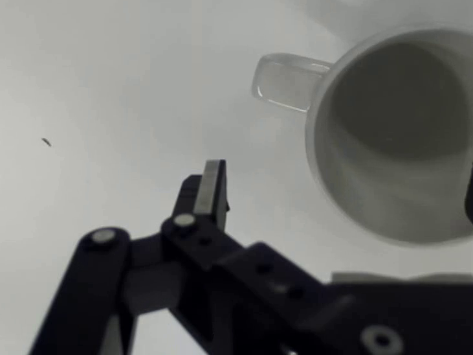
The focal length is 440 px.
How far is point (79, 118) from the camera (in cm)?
30.4
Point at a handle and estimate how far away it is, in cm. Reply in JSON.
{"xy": [288, 77], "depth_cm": 27.4}
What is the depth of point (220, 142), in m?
0.292
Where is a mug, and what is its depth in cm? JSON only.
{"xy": [429, 103], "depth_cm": 24.9}
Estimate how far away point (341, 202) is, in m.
0.178
